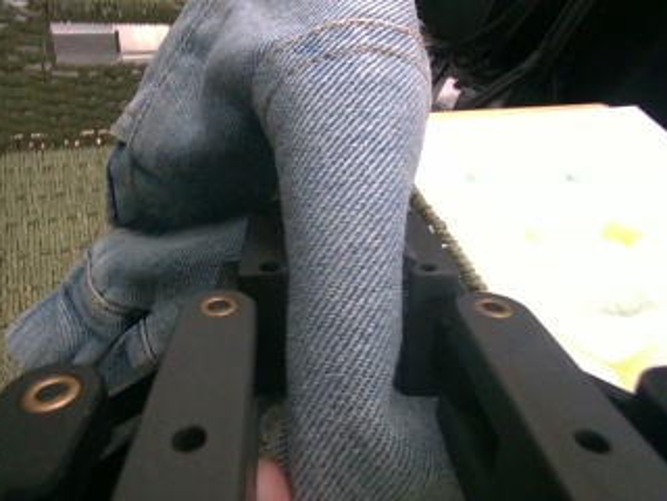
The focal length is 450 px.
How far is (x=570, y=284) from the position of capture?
0.401 meters

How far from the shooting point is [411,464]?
7.4 centimetres

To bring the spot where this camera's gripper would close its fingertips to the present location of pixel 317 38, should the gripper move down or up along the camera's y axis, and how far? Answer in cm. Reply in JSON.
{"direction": "up", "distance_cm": 3.4}

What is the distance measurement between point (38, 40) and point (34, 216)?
0.120 m

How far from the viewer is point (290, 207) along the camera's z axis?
8.3cm

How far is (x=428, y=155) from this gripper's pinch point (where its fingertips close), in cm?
38.4

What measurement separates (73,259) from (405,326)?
275 mm

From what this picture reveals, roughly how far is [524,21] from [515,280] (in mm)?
1611

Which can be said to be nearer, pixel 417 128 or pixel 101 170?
pixel 417 128

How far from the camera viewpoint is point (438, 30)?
2.012 meters

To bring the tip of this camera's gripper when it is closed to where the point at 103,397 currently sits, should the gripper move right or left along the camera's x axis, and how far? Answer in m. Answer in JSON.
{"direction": "left", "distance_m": 0.027}

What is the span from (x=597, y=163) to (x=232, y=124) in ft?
1.801

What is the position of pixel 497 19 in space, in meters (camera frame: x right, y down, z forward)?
(0.613, -0.870, 1.748)

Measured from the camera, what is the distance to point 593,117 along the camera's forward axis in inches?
24.08

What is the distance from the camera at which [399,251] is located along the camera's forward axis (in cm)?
8.2

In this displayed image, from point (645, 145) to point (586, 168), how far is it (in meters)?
0.136

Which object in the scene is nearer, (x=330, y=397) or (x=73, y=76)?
(x=330, y=397)

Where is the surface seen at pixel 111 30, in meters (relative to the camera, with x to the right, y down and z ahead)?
(-0.162, -0.160, 0.316)

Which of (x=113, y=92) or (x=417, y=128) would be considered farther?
(x=113, y=92)

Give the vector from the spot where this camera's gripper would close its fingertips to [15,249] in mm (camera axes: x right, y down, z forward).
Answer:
(-205, 4, 172)

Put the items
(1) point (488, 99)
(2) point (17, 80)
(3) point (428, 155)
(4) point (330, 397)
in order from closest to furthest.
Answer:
(4) point (330, 397) → (2) point (17, 80) → (3) point (428, 155) → (1) point (488, 99)

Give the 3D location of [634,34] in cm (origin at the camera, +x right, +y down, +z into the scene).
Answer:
(87.4, -62.9, 137.9)

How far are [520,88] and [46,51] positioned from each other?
5.219 feet

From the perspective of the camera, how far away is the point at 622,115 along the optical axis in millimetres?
634

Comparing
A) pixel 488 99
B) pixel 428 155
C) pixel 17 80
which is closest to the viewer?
pixel 17 80

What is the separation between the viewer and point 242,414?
0.054 metres

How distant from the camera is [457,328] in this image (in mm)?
76
